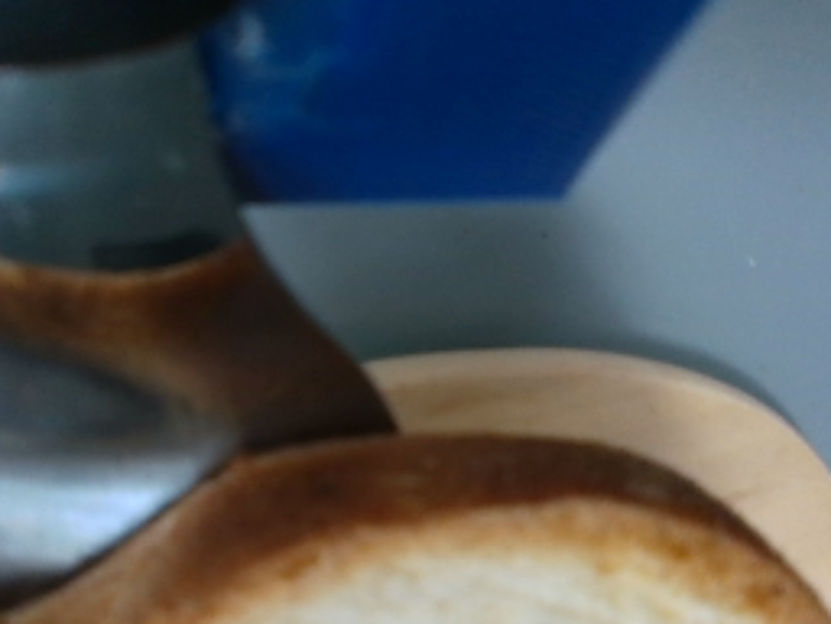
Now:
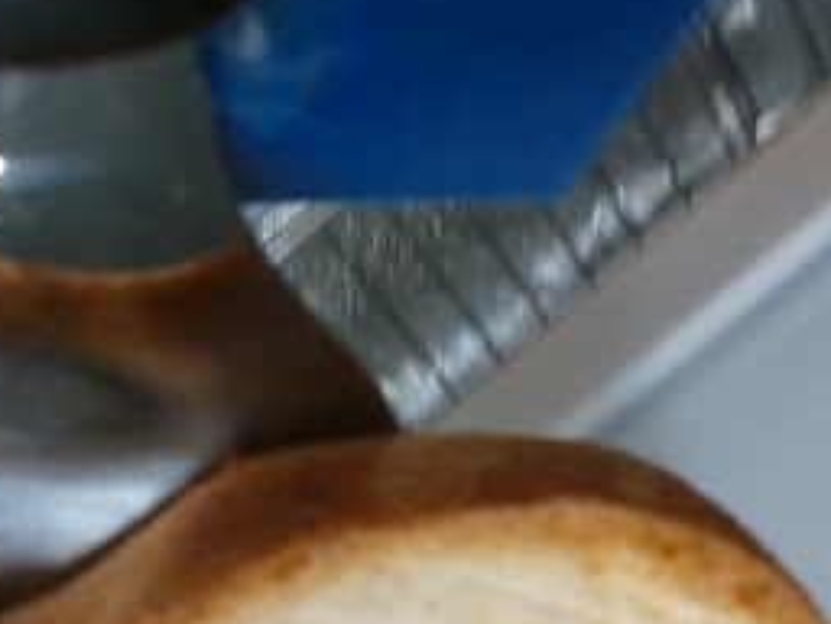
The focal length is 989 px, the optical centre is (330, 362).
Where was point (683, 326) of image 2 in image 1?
out of view
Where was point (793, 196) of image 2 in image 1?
out of view
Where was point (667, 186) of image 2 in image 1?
out of view
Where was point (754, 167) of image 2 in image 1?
out of view
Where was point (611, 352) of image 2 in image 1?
out of view
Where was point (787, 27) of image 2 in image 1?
out of view
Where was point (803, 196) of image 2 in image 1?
out of view
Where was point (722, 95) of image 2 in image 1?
out of view
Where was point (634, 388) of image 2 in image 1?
out of view
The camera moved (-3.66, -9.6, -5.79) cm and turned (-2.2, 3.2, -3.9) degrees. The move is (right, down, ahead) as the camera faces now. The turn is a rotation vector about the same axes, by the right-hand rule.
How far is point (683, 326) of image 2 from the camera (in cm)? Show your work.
Same point in image 1: out of view, so can't triangulate
Estimated depth ≈ 18.9 cm
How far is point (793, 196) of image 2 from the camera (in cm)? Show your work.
Same point in image 1: out of view, so can't triangulate
Estimated depth ≈ 18.9 cm
